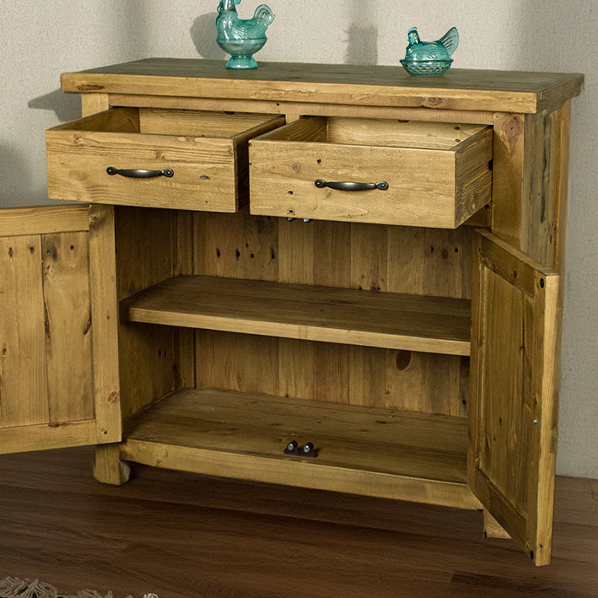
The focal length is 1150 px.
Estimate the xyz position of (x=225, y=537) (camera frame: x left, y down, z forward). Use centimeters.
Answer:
(16, 51, 243)

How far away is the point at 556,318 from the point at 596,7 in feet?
3.15

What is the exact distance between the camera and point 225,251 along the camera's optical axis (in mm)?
2878

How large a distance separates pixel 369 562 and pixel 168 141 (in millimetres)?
934

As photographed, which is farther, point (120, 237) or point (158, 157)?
point (120, 237)

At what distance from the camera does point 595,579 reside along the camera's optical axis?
2.27m

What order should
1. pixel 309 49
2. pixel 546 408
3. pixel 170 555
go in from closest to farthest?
pixel 546 408 → pixel 170 555 → pixel 309 49

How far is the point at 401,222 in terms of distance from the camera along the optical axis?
2067 mm

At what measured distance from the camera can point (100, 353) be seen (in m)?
2.52

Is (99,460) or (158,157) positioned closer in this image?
(158,157)

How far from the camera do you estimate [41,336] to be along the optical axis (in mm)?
2474

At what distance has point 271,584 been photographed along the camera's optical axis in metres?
2.23

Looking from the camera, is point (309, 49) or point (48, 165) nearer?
point (48, 165)

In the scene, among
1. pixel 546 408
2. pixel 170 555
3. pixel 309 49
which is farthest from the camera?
pixel 309 49

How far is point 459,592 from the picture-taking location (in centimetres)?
221

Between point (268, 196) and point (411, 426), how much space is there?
31.7 inches

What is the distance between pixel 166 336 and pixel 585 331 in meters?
1.02

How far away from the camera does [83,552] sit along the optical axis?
2.36 meters

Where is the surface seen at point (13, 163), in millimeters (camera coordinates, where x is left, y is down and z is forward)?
(774, -369, 3108)

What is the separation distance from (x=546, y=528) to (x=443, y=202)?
1.94ft

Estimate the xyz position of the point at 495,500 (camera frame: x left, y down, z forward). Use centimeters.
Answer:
(-38, 39, 220)

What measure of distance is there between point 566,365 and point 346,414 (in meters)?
0.54

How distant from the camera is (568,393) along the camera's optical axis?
2754mm
